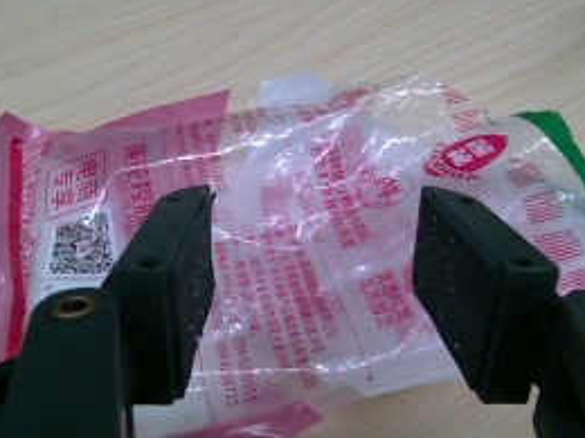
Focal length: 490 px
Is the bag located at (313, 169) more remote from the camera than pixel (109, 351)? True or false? true
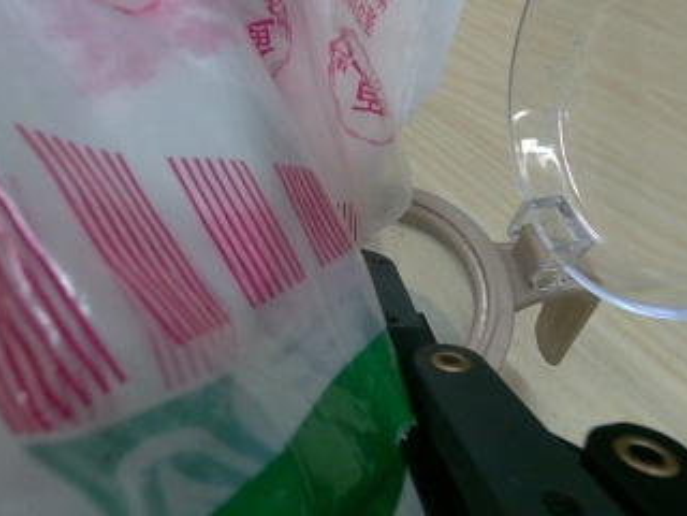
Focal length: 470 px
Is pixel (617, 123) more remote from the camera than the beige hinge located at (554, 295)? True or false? true
